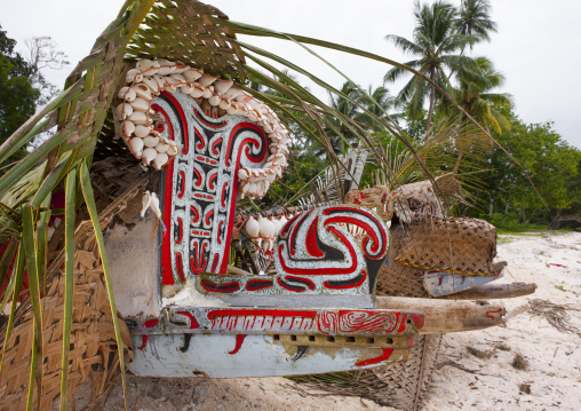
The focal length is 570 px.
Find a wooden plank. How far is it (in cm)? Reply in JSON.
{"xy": [448, 313], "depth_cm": 228.2}
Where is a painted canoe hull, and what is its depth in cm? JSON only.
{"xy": [248, 357], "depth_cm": 232.6}
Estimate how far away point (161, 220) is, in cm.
237.9
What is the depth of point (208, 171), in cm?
250.2
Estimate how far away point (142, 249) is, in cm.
237.9
